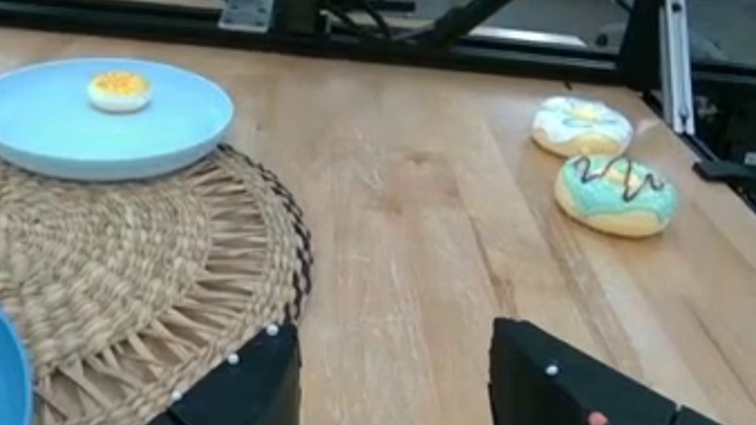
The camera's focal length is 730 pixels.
| forward reach from the gripper tips to the donut seen at column 616, row 195 | 36.6 cm |
| required lateral move for the donut seen at column 616, row 195 | right |
